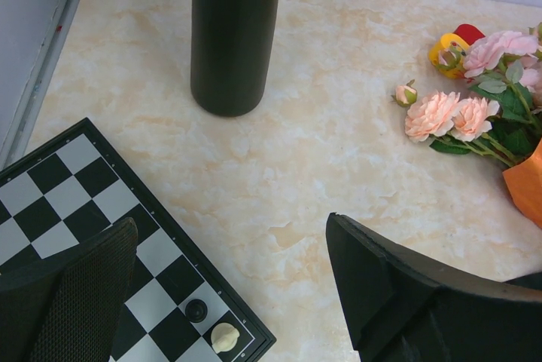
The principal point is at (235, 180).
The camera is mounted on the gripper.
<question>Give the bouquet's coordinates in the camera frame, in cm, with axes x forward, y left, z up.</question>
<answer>(41.9, -33.2, 7.4)</answer>
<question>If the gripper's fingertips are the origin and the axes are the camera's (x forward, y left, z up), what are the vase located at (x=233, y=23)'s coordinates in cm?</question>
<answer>(15.2, 0.2, 16.6)</answer>
